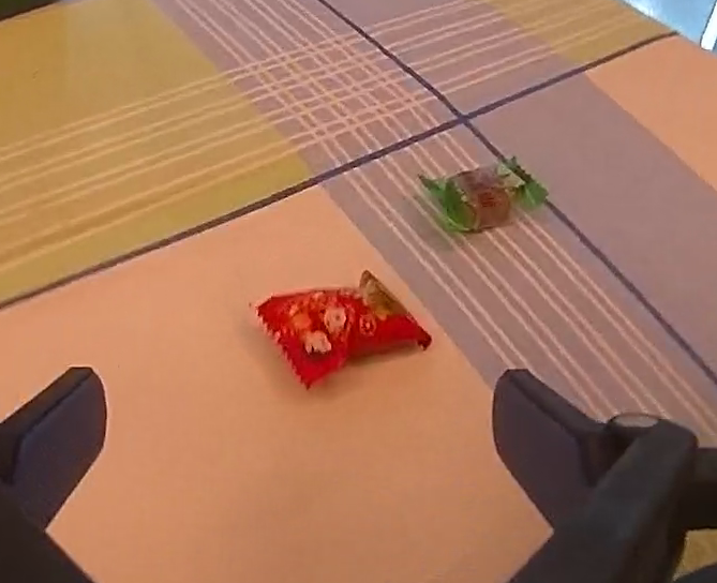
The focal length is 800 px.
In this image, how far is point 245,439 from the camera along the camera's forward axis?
0.24m

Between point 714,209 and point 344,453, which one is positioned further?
point 714,209

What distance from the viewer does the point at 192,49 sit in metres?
0.36

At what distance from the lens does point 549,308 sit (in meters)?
0.28

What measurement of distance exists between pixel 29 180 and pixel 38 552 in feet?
0.84

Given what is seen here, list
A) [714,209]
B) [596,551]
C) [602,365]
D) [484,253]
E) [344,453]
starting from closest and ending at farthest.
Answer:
[596,551]
[344,453]
[602,365]
[484,253]
[714,209]

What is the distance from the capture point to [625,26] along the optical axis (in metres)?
0.40

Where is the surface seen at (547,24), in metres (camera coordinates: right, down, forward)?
(0.101, -0.138, 0.398)

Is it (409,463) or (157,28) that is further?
(157,28)

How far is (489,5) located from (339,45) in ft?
0.31

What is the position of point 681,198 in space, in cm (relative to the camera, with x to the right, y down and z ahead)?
(13.8, -3.6, 32.1)

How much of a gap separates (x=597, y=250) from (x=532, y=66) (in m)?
0.12

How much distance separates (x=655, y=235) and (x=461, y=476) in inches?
5.34

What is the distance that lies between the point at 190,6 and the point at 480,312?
0.22 meters

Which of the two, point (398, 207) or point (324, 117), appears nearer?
point (398, 207)

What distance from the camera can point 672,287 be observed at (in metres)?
0.29

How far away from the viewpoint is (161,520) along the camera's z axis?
0.711ft

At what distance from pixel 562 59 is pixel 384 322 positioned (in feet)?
0.65

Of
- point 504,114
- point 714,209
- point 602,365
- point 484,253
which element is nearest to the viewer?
point 602,365

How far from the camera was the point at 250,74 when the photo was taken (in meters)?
0.35

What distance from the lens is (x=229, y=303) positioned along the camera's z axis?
0.877ft

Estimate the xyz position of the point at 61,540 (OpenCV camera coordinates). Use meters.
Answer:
(-0.082, 0.073, 0.208)

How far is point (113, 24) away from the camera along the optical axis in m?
0.37
